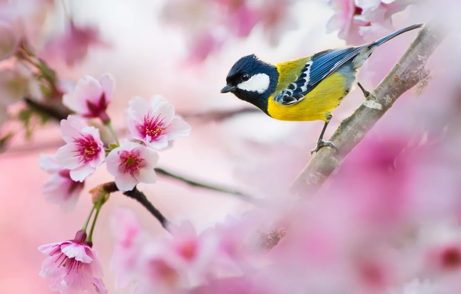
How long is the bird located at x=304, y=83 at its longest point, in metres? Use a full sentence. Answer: The true length of the bird located at x=304, y=83, not its pixel size, is 0.126m.
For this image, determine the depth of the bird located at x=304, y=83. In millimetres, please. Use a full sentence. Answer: From the viewpoint of this photo, the bird located at x=304, y=83 is 311mm away.
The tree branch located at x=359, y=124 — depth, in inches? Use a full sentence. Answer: The distance from the camera to the tree branch located at x=359, y=124 is 11.3in.
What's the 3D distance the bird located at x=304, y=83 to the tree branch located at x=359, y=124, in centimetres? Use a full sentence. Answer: The direct distance between the bird located at x=304, y=83 and the tree branch located at x=359, y=124 works out to 4.5cm.
